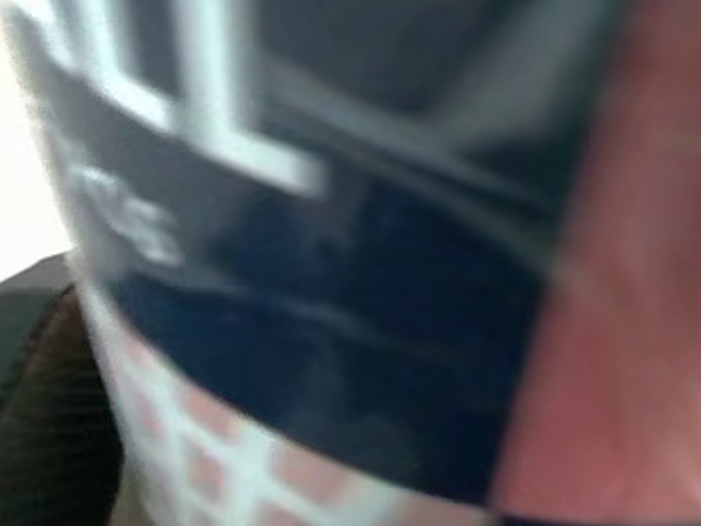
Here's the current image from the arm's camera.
- Which is farther out, point (575, 179) or point (59, 442)?
- Point (59, 442).
- Tell me: point (508, 13) or point (38, 390), which is nearer the camera?
- Point (508, 13).
- Guess how far point (28, 434) is from the lens. Roughly is fine.
- 7 centimetres.
- Point (598, 156) closer than 6 centimetres to the lens? Write 1 for yes and 0 for no.
- 1
- Tell me the distance from the viewpoint to point (466, 91). Roughly is fine.
- 4 centimetres.
